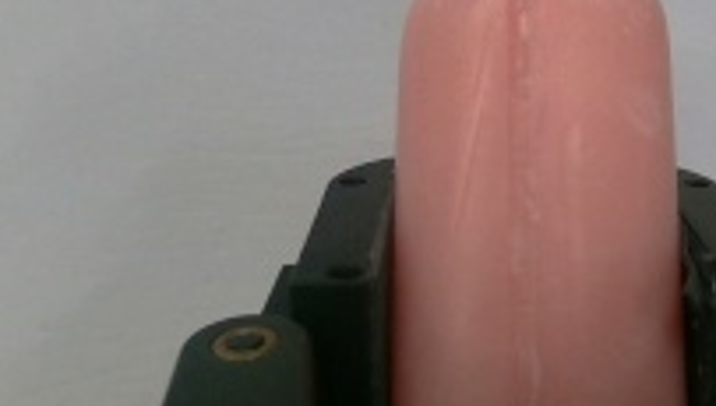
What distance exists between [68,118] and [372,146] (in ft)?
0.193

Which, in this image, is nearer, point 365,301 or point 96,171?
point 365,301

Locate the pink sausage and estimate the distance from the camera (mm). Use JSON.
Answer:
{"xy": [534, 315], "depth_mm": 67}

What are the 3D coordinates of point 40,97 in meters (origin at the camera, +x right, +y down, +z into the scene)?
(-0.061, -0.020, 0.160)

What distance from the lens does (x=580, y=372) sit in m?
0.066

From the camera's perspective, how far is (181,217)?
0.151 m

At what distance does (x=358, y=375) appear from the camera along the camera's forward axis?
0.078 m

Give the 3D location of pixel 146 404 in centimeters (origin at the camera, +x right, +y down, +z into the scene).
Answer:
(-3.7, 3.6, 14.3)

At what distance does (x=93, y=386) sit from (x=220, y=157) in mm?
48

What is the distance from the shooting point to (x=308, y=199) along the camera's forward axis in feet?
0.492

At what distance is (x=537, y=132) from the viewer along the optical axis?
7.1cm

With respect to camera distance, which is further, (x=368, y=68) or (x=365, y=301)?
(x=368, y=68)

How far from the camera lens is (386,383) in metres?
0.080

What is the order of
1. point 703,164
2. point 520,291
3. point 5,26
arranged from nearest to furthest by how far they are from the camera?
1. point 520,291
2. point 703,164
3. point 5,26

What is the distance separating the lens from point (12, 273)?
0.151m

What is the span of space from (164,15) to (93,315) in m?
0.061

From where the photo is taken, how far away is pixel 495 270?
2.74 inches

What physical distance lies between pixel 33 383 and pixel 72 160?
0.138 feet
